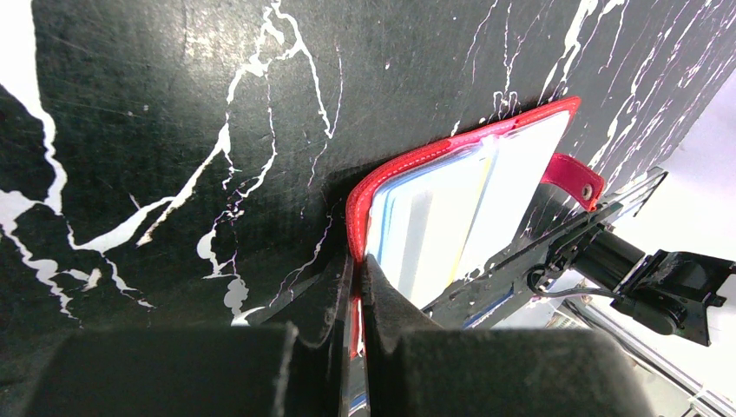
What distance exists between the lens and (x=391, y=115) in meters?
0.123

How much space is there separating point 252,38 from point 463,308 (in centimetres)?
29.0

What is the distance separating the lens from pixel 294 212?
0.120m

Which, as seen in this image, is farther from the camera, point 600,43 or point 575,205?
point 575,205

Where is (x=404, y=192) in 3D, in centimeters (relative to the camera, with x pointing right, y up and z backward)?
(1.5, 0.7, -13.4)

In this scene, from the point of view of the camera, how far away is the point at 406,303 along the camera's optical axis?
0.092 metres

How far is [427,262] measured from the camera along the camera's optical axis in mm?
177

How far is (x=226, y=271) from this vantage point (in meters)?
0.116

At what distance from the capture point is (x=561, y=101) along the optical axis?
0.193 m

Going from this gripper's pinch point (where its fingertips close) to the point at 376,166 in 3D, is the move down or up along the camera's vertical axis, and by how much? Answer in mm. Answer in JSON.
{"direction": "up", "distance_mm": 34}

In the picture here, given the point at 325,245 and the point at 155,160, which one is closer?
the point at 155,160

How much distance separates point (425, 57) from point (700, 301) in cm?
41.3

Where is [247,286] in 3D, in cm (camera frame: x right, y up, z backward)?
(-3.8, -2.5, -12.6)

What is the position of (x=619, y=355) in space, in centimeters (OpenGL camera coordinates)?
(2.2, -1.2, -3.2)

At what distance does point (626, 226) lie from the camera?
0.673m

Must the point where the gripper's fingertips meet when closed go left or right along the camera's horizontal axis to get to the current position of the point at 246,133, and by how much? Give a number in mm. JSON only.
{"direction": "left", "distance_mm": 26}

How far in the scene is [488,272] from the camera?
305 millimetres

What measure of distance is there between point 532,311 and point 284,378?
60.2cm

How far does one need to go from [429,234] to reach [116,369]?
0.141 m

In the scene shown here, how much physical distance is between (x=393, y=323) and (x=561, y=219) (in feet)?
1.107

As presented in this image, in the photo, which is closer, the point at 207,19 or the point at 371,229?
the point at 207,19

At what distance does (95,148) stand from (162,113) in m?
0.015

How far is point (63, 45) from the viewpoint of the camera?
0.205 feet

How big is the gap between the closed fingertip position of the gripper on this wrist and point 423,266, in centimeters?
4.1

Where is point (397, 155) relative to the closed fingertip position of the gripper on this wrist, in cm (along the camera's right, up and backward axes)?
(1.5, 3.9, 1.2)

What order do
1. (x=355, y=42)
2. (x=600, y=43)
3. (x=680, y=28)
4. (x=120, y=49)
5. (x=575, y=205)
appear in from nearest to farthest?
(x=120, y=49) < (x=355, y=42) < (x=600, y=43) < (x=680, y=28) < (x=575, y=205)

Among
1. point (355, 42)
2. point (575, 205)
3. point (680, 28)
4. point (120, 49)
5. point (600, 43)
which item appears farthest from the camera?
point (575, 205)
